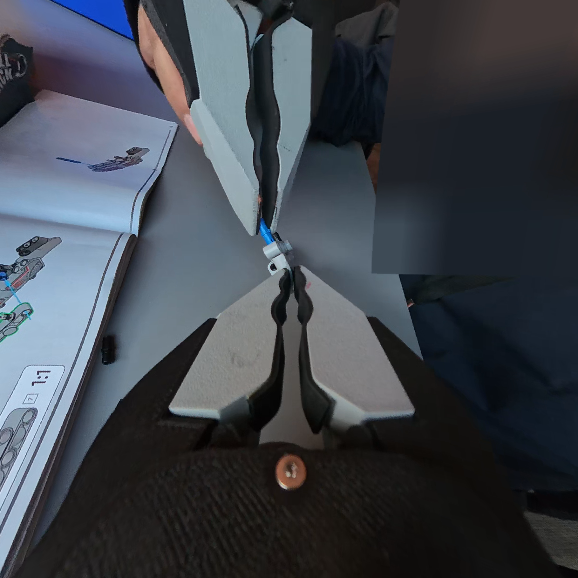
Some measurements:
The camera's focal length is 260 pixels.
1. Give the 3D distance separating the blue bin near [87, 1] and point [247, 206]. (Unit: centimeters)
~52.9 centimeters
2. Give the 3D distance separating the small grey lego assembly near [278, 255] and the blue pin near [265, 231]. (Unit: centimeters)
~1.8 centimeters
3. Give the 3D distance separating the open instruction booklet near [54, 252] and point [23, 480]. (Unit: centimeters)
~12.2 centimeters
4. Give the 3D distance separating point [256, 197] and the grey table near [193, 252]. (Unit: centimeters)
~10.1 centimeters
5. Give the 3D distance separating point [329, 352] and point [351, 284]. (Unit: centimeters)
~17.1 centimeters
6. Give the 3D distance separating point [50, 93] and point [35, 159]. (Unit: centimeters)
~12.9 centimeters
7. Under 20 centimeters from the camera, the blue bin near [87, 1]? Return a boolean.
False
